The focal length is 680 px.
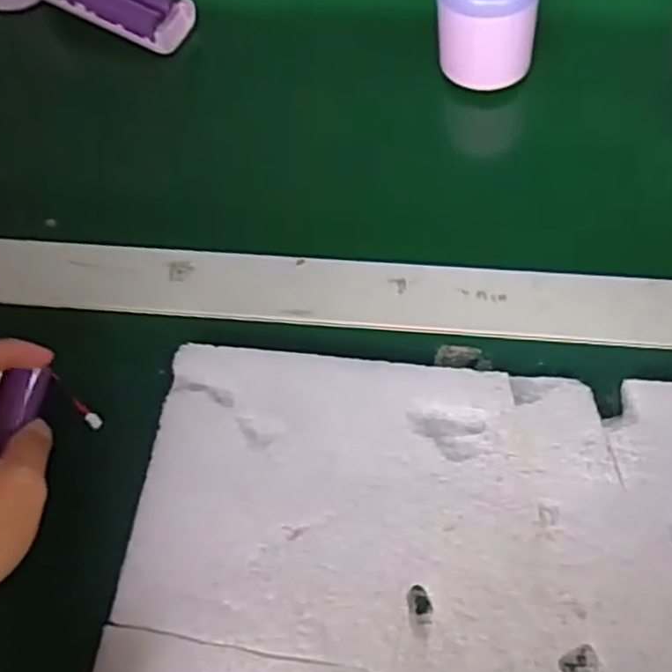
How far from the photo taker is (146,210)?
18.08 inches

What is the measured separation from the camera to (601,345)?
0.345m

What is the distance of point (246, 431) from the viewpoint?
341 mm

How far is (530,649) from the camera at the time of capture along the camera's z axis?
0.892 feet

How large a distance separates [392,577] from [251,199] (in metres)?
0.274

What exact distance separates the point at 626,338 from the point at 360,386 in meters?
0.140

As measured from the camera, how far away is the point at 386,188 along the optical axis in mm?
480

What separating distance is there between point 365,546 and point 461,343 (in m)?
0.119

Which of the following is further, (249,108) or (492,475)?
(249,108)

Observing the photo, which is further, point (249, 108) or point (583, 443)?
point (249, 108)

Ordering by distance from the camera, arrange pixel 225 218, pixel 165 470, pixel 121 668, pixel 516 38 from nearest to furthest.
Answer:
pixel 121 668 < pixel 165 470 < pixel 516 38 < pixel 225 218

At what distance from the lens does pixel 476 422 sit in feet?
1.063

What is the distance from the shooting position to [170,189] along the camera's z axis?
0.470m

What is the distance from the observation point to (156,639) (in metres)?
0.301

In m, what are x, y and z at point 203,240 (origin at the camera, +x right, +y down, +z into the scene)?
(-0.079, -0.056, 0.453)

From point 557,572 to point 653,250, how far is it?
26.5 cm

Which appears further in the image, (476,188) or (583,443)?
(476,188)

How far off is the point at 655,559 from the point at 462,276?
0.177 metres

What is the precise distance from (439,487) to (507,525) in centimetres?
3.7

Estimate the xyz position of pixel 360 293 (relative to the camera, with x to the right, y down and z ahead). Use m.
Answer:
(0.015, -0.022, 0.380)

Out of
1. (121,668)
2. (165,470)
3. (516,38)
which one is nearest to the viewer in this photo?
(121,668)

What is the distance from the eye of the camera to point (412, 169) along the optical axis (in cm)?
48.0

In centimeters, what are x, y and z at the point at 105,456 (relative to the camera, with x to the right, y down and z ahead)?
(-11.7, 6.4, 36.7)
